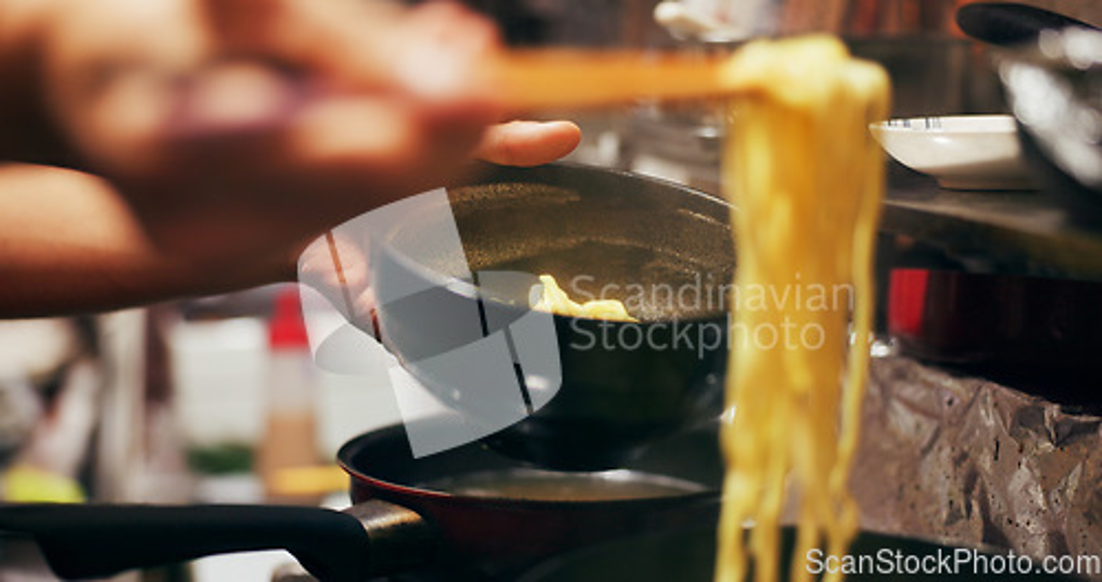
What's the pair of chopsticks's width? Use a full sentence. The real-world width of the pair of chopsticks is close to 1.7cm.
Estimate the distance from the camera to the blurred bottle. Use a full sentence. From the lens, the blurred bottle is about 154.2cm away.
